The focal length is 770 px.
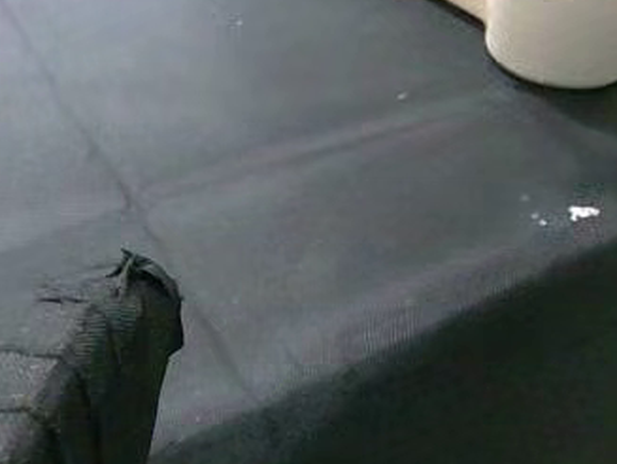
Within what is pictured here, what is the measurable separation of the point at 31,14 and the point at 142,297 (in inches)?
8.66

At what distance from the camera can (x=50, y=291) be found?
0.288ft

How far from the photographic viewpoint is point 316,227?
0.650ft

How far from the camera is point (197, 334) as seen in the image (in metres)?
0.170

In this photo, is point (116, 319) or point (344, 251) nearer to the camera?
point (116, 319)

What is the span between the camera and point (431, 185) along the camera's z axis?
21.0 cm

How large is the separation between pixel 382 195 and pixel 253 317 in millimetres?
55

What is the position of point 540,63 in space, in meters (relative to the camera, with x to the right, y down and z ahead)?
(0.071, -0.052, 0.232)

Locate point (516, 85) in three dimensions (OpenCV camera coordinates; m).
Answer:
(0.066, -0.047, 0.240)

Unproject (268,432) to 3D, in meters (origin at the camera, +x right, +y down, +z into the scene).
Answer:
(-0.008, 0.040, 0.158)

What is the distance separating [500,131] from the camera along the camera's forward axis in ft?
0.739

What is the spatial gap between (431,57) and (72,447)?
0.682 feet

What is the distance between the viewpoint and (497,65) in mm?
250

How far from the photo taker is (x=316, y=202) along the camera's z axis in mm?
205

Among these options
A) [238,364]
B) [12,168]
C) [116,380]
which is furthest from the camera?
[12,168]

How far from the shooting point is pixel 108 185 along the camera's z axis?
210 millimetres

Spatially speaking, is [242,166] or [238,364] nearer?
[238,364]

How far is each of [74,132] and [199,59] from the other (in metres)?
0.051

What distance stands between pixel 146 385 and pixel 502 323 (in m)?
0.109

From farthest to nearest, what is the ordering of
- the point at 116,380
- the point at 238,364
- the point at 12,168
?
the point at 12,168 > the point at 238,364 > the point at 116,380

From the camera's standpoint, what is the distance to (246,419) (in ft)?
0.516
